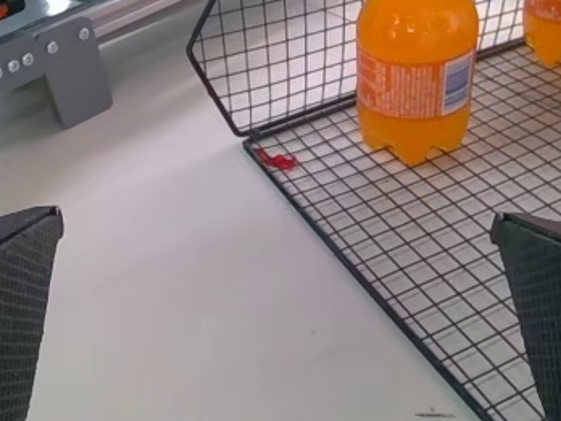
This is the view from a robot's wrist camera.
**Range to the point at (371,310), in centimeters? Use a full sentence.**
Measured from the camera, the point at (371,310) is 28.2 centimeters away.

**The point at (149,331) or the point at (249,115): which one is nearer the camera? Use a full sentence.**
Between the point at (149,331) and the point at (249,115), the one that comes first in depth is the point at (149,331).

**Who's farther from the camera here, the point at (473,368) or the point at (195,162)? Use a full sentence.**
Out of the point at (473,368) and the point at (195,162), the one further from the camera is the point at (195,162).

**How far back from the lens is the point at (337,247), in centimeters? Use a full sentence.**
The point at (337,247) sits 31.0 centimeters from the camera.

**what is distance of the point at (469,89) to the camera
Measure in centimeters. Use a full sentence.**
In this image, the depth of the point at (469,89) is roughly 33.7 centimeters.

